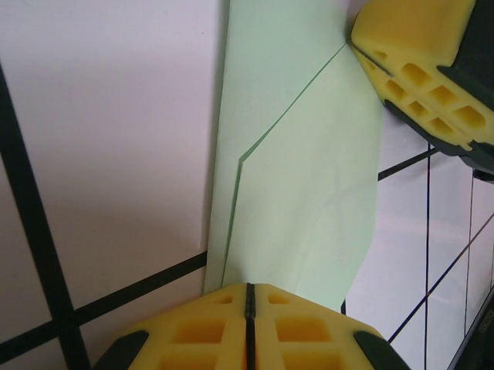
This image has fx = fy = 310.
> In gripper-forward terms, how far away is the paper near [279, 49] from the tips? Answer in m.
Still 0.04 meters.
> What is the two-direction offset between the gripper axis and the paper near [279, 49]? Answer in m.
It's 0.01 meters to the right and 0.07 meters up in the gripper's frame.
